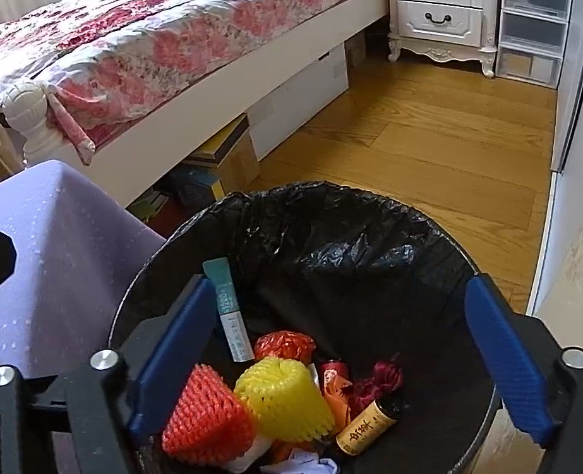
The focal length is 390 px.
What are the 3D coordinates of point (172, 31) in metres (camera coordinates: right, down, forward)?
(-0.298, -0.471, 0.804)

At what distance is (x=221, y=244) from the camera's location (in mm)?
342

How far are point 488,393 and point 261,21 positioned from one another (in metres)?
1.115

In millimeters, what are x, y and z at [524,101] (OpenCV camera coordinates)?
(990, -558, 1372)

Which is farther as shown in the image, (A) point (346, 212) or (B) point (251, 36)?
(B) point (251, 36)

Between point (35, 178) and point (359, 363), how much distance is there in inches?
12.98

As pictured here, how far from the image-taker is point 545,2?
1183 millimetres

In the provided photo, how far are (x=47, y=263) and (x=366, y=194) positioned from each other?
0.817 feet

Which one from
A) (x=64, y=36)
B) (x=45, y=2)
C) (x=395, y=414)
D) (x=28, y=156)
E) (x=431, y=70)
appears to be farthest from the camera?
(x=45, y=2)

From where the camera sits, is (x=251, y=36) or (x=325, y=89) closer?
(x=251, y=36)

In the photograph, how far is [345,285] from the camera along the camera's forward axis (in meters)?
0.329

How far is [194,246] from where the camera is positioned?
331mm

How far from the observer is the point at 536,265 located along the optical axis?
0.868 meters

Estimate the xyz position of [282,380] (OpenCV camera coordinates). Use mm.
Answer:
(-9, 103, 266)

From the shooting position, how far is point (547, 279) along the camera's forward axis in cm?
75.8

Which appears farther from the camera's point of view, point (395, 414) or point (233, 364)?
point (233, 364)

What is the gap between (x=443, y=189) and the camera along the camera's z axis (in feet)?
3.670

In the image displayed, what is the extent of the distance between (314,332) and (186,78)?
0.784 meters

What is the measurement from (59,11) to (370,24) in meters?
1.495

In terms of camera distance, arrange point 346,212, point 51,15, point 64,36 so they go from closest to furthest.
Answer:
1. point 346,212
2. point 64,36
3. point 51,15

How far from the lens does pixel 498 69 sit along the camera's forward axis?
151.2 centimetres

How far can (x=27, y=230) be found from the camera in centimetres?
24.0

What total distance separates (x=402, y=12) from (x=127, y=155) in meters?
1.428
